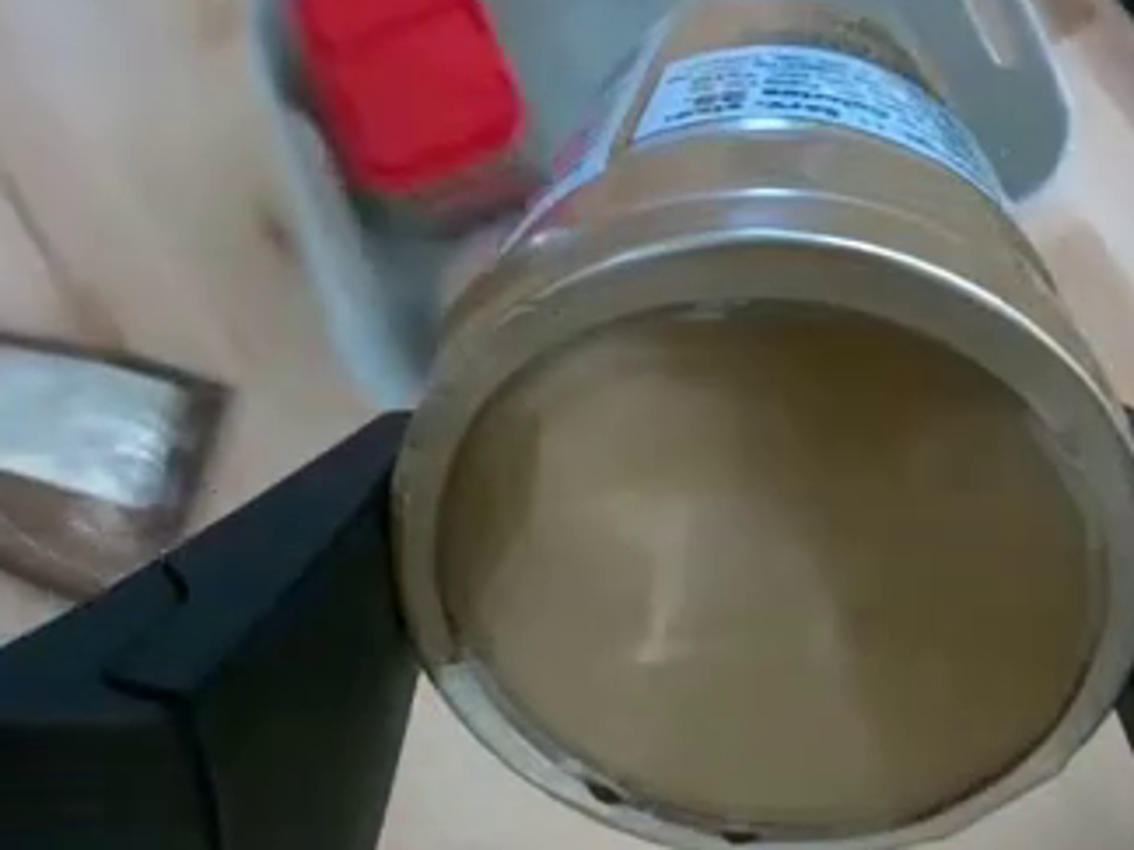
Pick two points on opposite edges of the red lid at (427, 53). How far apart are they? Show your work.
Physical size ≈ 4.8 cm
Edge pixels: (317, 97), (489, 29)
Size in the image = √((489 - 317)² + (97 - 29)²) = 185 px
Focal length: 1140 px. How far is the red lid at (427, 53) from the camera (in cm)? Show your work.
Depth = focal length × physical size / size in the image = 1140 × 4.8 / 185 = 29.6 cm
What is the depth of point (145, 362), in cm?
36.9
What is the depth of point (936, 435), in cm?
8.3
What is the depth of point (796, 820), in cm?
9.2
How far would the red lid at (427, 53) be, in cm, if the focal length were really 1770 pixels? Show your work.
Depth = focal length × physical size / size in the image = 1770 × 4.8 / 185 = 45.9 cm
